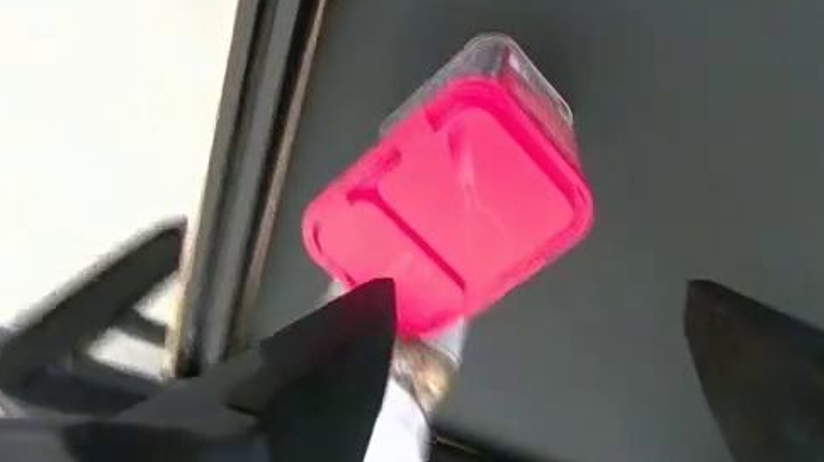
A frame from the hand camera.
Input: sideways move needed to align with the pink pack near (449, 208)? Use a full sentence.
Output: The left/right displacement of the pink pack near (449, 208) relative to the tool tip is 0.8 inches to the left.
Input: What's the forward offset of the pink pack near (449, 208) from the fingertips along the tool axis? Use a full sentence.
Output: The approach-axis offset between the TCP and the pink pack near (449, 208) is 1.0 inches.
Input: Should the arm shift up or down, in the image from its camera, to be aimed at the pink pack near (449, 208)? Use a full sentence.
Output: In my own camera frame, to point at the pink pack near (449, 208) I have to go up.
